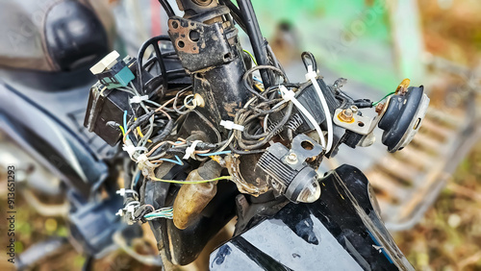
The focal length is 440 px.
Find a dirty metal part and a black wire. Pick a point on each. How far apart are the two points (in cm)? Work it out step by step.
Dirty metal part: at (212, 62), depth ≈ 46.7 cm
Black wire: at (158, 57), depth ≈ 57.2 cm
Difference across the image ≈ 8.0 cm
Depth difference = 57.2 - 46.7 = 10.5 cm
Total distance = √(difference across the image² + depth difference²) = √(8.0² + 10.5²) = 13.2 cm
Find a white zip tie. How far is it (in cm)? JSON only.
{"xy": [324, 106], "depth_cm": 45.5}
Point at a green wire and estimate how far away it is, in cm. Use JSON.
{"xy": [190, 181], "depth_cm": 49.0}
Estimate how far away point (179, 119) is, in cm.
55.9
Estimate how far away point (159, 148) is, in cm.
50.0
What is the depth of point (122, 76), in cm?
55.1
